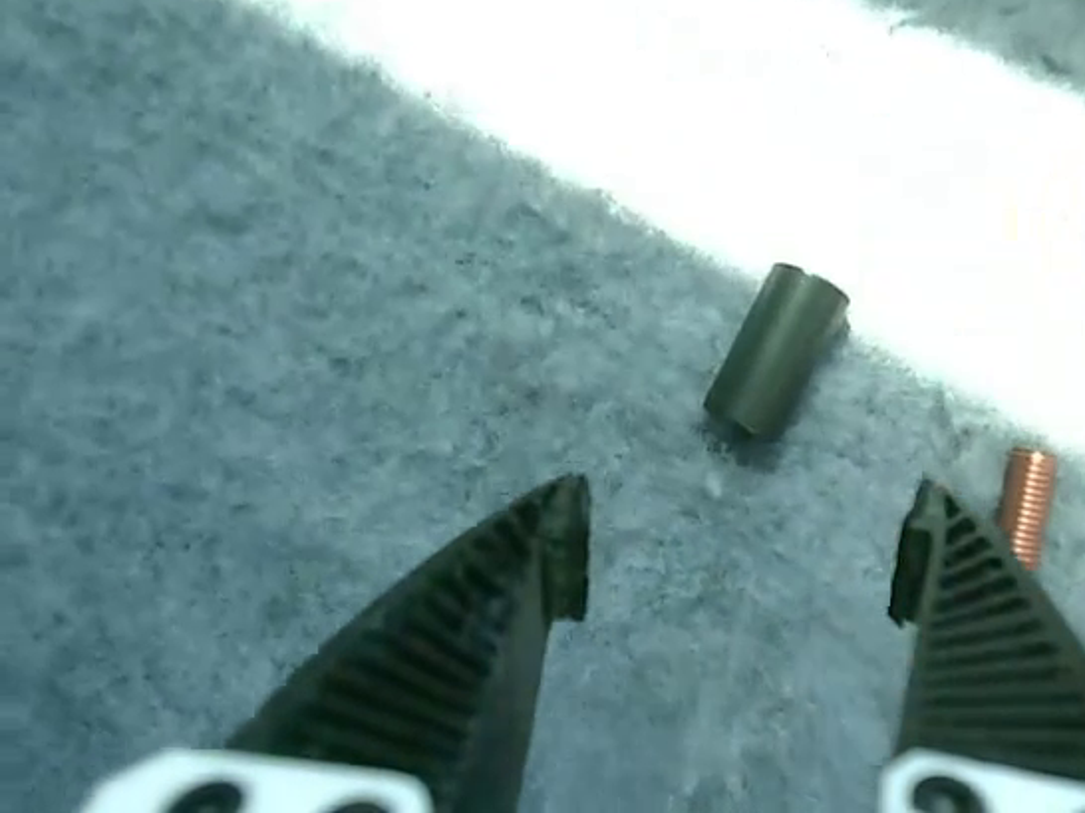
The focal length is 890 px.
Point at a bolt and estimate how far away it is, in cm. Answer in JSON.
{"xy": [1024, 507], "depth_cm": 17.8}
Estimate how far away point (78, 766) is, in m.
0.203
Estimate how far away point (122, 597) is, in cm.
20.4
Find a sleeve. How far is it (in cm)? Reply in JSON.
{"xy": [779, 354], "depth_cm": 17.7}
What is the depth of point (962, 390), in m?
0.187
